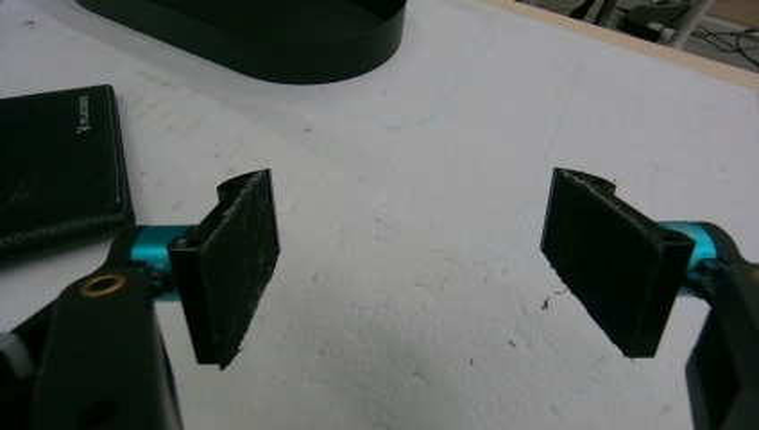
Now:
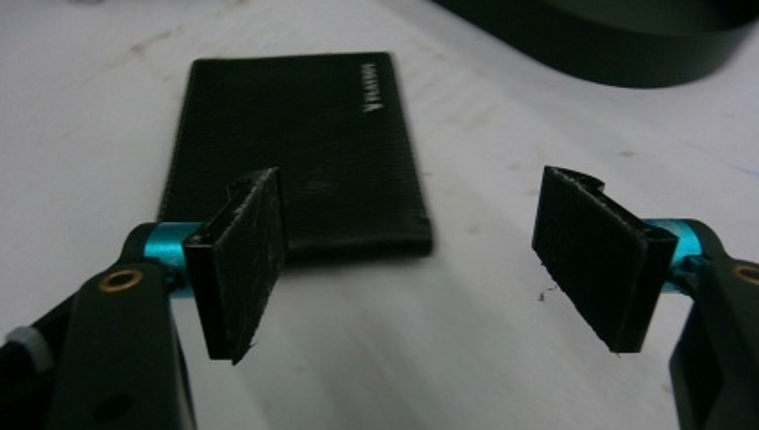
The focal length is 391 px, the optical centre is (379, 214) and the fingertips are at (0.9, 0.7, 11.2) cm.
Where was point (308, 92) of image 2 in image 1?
[22, 125]
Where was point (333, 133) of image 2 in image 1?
[44, 154]
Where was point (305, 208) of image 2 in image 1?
[6, 216]
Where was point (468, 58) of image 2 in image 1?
[188, 81]
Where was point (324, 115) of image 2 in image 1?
[37, 141]
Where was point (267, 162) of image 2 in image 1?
out of view
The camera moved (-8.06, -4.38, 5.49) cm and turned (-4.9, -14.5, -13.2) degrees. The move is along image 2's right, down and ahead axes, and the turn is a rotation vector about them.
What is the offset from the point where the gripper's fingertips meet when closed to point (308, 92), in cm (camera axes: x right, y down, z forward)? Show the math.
In image 1: (22, 125)
Lens distortion: small
Without the rotation = (22, 125) rotated by (4.9, 14.5, 13.2) degrees = (192, 48)
Shift in x = 192 - 308 = -116 px
Pixels from centre = 192 - 379 = -187 px
Depth = (focal length * move right - pixels from centre * move ahead) / shift = (391 * (-8.06) - (-187) * 5.49) / (-116) = (-3151.46 - (-1026.63)) / (-116) = -2124.83 / (-116) = 18.3 cm
Right of the camera = (x - centre x) * depth / focal length = (308 - 379) * 18.3 / 391 = -3.3 cm
Down from the camera = (y - centre y) * depth / focal length = (92 - 214) * 18.3 / 391 = -5.7 cm
Offset = (right, down, depth) - fingertips = (-3.3, -5.7, 18.3) - (0.9, 0.7, 11.2) = (-4.2, -6.4, 7.1) cm
Would closing now pinch that exact spot? no
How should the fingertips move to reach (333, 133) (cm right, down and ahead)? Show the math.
In image 1: (44, 154)
Lens distortion: small
Without the rotation = (44, 154) rotated by (4.9, 14.5, 13.2) degrees = (204, 76)
Shift in x = 204 - 333 = -129 px
Pixels from centre = 204 - 379 = -175 px
Depth = (focal length * move right - pixels from centre * move ahead) / shift = (391 * (-8.06) - (-175) * 5.49) / (-129) = (-3151.46 - (-960.75)) / (-129) = -2190.71 / (-129) = 17.0 cm
Right of the camera = (x - centre x) * depth / focal length = (333 - 379) * 17.0 / 391 = -2.0 cm
Down from the camera = (y - centre y) * depth / focal length = (133 - 214) * 17.0 / 391 = -3.5 cm
Offset = (right, down, depth) - fingertips = (-2.0, -3.5, 17.0) - (0.9, 0.7, 11.2) = (-2.9, -4.2, 5.8) cm
Would closing now pinch that exact spot? no
